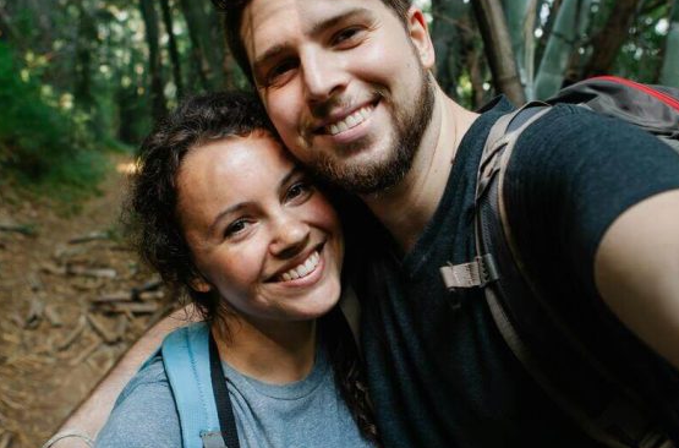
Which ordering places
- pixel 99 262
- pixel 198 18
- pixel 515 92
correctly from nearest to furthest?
pixel 515 92
pixel 198 18
pixel 99 262

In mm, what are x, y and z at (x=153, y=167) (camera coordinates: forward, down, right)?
(1586, -150, -487)

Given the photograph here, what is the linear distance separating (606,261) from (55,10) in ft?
43.5

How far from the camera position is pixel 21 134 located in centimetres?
656

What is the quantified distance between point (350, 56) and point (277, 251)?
478mm

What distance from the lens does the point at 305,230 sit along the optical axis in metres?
1.44

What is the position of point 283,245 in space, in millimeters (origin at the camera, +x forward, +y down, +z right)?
(1400, 48, -129)

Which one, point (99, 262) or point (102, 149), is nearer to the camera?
point (99, 262)

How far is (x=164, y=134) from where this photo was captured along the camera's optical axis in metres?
1.57

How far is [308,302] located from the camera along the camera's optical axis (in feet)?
4.70

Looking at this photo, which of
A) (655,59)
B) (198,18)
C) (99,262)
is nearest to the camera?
(198,18)

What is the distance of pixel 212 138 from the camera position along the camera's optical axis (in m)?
1.47

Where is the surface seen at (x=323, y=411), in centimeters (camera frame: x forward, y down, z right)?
(154, 47, -4)

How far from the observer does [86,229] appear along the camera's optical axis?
20.7 feet

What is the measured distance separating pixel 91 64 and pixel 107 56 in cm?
107

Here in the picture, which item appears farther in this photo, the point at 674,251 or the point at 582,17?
the point at 582,17

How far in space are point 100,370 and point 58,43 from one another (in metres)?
9.78

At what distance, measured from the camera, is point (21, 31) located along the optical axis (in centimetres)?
1029

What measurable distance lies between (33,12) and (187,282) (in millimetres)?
11765

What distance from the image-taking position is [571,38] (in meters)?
1.99

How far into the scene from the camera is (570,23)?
1.97 meters

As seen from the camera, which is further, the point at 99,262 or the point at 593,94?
the point at 99,262

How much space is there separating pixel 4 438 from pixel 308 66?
309 cm
